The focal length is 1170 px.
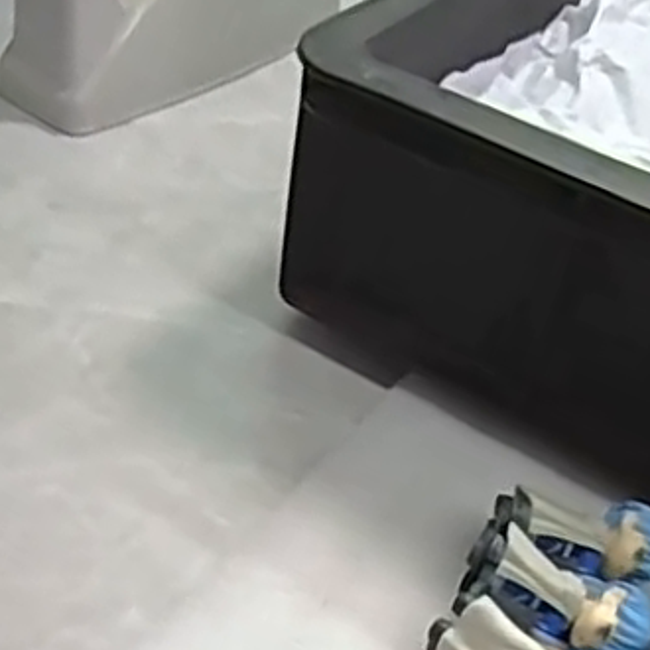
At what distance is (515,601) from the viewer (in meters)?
0.38

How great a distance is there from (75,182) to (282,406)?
0.19 m

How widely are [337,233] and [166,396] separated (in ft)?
0.31

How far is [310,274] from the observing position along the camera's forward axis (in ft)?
1.60

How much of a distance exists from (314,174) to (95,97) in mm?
195

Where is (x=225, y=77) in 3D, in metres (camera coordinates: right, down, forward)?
(-0.057, -0.140, 0.676)

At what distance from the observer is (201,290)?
0.53m

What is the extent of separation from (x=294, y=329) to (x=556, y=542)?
16.7 cm

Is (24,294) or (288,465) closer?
(288,465)

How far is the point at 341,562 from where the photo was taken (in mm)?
408

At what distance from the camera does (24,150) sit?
0.60 m

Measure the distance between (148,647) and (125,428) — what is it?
104 millimetres

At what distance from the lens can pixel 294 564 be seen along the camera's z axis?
0.41 m

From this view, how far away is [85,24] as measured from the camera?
0.59 m

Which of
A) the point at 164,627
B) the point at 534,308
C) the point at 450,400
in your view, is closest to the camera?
the point at 164,627

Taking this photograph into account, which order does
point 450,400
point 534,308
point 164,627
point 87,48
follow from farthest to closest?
point 87,48, point 450,400, point 534,308, point 164,627

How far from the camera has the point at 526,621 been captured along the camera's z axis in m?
0.38

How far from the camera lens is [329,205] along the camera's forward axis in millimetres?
468

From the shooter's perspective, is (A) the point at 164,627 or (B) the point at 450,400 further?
(B) the point at 450,400

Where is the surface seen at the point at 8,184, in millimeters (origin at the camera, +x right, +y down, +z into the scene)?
(-156, -70, 580)

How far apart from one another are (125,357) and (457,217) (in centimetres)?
15.0

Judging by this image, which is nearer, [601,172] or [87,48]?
[601,172]

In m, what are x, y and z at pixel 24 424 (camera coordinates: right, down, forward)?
(-0.116, 0.038, 0.447)
